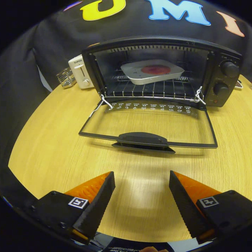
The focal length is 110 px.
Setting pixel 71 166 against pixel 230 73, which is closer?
pixel 230 73

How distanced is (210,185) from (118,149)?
20.0 centimetres

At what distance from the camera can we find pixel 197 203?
0.053 meters

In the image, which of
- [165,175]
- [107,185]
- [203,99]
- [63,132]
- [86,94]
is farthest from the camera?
[86,94]

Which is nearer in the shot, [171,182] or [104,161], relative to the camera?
[171,182]

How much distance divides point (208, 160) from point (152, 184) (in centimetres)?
12.1

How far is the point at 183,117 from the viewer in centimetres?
24.4

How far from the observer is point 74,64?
1.003 feet

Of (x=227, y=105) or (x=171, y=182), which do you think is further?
(x=227, y=105)

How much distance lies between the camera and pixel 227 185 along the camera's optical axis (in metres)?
0.111

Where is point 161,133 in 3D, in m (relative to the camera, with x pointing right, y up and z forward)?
(0.075, -0.018, 0.227)

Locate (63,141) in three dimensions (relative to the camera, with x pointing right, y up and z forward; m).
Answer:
(-0.173, -0.048, 0.270)

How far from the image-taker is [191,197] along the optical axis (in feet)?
0.218

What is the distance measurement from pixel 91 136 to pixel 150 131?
4.77 inches

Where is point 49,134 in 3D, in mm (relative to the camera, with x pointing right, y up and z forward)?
(-255, -29, 303)

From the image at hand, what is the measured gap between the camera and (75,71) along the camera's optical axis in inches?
13.03

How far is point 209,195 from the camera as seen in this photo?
0.197 feet

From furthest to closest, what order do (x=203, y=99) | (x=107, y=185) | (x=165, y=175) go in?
(x=203, y=99) → (x=165, y=175) → (x=107, y=185)

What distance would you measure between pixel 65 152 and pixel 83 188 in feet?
0.602

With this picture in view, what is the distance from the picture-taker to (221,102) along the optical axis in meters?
0.195

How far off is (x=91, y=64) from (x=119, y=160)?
0.241 meters

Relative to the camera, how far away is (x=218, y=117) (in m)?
0.221

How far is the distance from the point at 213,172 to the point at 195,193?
0.123 meters
